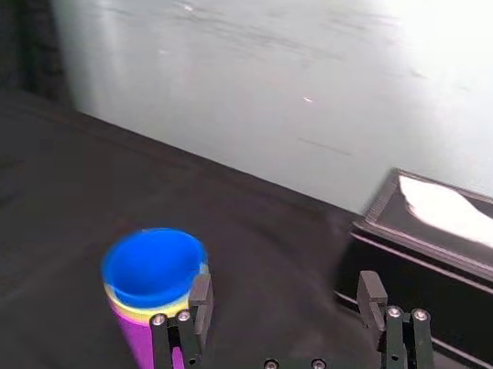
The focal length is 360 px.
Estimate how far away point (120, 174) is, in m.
0.522
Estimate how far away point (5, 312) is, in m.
0.313
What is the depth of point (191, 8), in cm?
80.7
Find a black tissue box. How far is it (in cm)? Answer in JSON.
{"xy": [486, 296], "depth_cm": 26.5}
